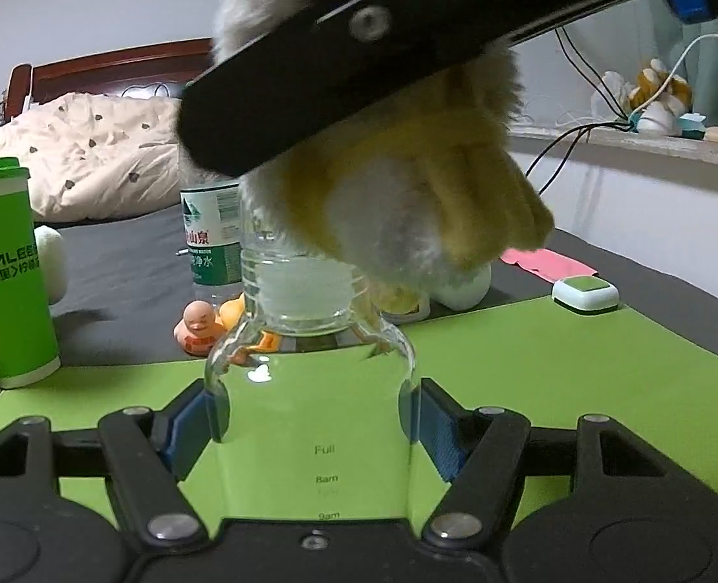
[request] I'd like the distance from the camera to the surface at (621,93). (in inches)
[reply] around 35.6 inches
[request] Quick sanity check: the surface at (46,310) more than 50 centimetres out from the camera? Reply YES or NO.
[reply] NO
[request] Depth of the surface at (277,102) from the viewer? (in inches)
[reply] around 2.8 inches
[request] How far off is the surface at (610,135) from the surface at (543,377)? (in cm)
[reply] around 38.7 centimetres
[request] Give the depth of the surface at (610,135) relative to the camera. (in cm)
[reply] around 52.5 centimetres
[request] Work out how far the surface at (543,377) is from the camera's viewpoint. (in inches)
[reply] around 12.0 inches
